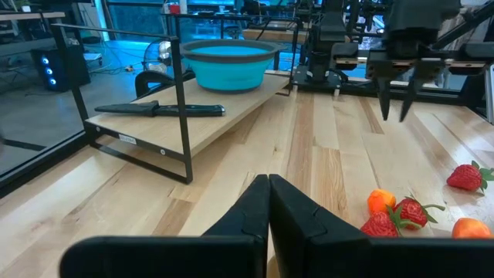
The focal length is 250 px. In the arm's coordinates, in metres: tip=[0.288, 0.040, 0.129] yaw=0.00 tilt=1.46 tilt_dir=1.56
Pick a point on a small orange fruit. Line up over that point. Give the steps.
Small orange fruit: at (381, 198)
Spot straight below the gripper: below the picture
Error right in the picture ≈ 0.141 m
Error up in the picture ≈ 0.131 m
Picture right, in the arm's axes = (cos(yaw), sin(yaw)) = (cos(0.00), sin(0.00)) = (1.000, 0.000)
Picture up, in the arm's axes = (-sin(yaw), cos(yaw)) = (0.000, 1.000)
Move = error right × picture right + error up × picture up = 0.141 × (1.000, 0.000) + 0.131 × (0.000, 1.000) = (0.141, 0.131) m
New position = tip + move = (0.288, 0.040) + (0.141, 0.131) = (0.429, 0.171) m
Distance to move = √(0.141² + 0.131²) = 0.192 m
Lined up to begin with (within 0.02 m)? 0.192 ≥ 0.02, so no
